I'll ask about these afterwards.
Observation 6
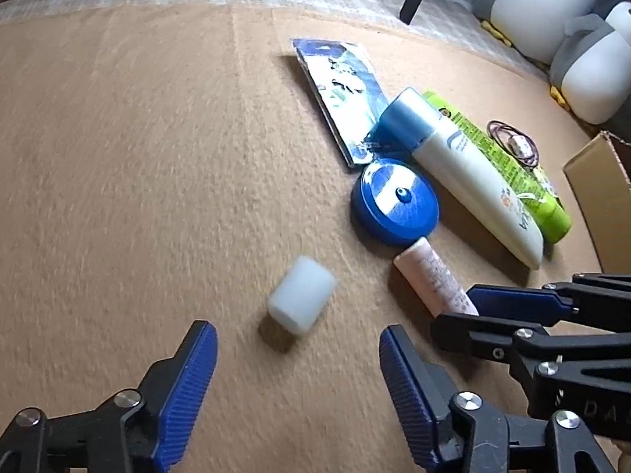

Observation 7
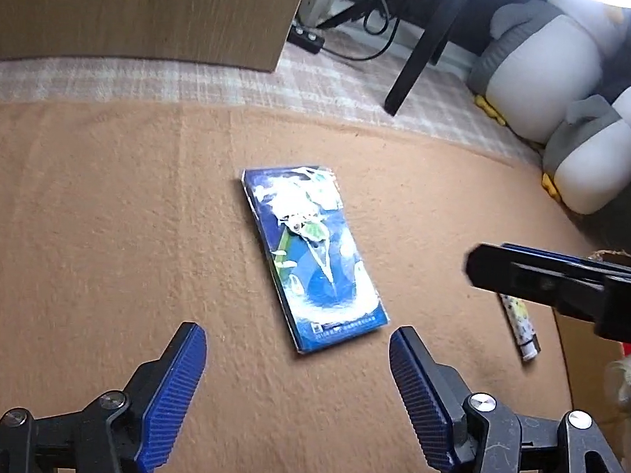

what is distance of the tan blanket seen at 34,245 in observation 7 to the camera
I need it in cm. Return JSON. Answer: {"answer_cm": 14.7}
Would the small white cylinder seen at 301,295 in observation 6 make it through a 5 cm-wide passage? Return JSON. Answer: {"answer": true}
